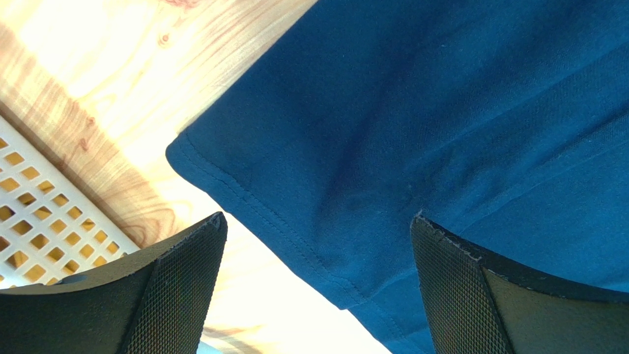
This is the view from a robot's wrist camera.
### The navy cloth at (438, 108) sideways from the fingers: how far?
2.0 inches to the right

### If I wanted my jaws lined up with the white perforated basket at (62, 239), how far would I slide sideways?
5.7 inches to the left

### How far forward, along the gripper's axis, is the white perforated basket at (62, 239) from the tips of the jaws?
0.3 inches

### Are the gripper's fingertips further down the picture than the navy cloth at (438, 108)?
yes

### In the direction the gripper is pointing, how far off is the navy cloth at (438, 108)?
1.2 inches

